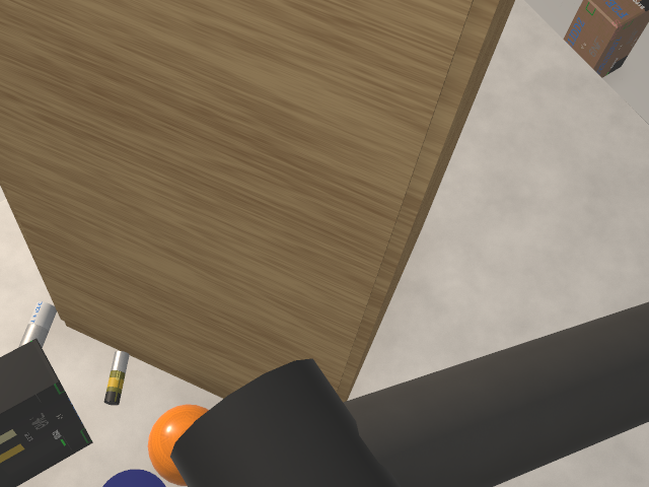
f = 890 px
viewer distance to the box at (7, 418) ... 0.66 m
d(the box at (7, 418), the battery at (117, 377)) ... 0.18 m
camera range to the battery at (117, 377) ... 0.84 m
shallower of the surface at (534, 438) and the surface at (56, 309) ... the surface at (534, 438)
the surface at (609, 406) depth from viewpoint ... 0.47 m
measured distance the surface at (204, 463) to the surface at (534, 438) ... 0.17 m
